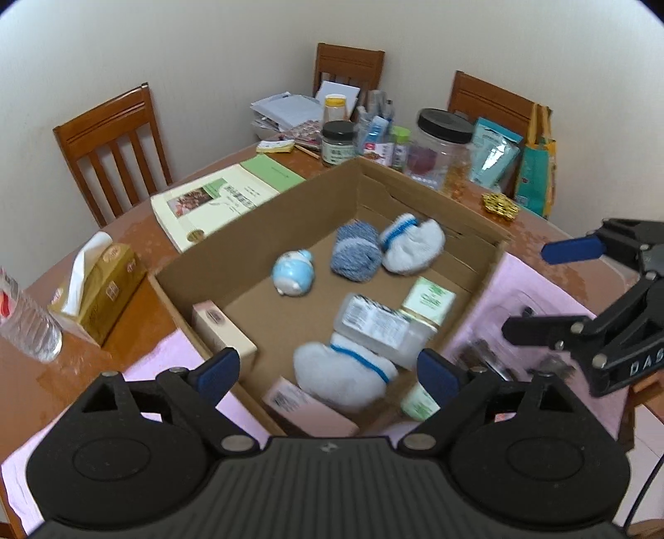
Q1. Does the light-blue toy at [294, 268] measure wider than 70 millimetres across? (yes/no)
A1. no

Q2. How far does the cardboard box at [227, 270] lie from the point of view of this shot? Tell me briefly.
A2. Measured from the camera, the cardboard box at [227, 270] is 314 millimetres away.

